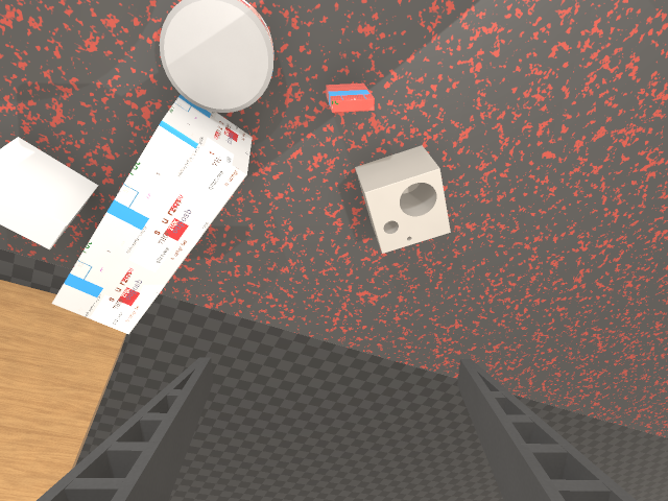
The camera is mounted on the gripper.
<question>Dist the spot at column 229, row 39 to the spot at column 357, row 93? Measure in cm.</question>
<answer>10.7 cm</answer>
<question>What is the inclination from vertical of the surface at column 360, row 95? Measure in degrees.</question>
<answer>2 degrees</answer>
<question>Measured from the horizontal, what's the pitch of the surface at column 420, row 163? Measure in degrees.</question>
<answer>90 degrees</answer>
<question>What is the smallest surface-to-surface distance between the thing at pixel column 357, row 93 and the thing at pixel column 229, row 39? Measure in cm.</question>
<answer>4.8 cm</answer>
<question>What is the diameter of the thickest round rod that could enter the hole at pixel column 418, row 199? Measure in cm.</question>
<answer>3.5 cm</answer>
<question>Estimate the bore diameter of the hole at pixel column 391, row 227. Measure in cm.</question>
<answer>1.4 cm</answer>
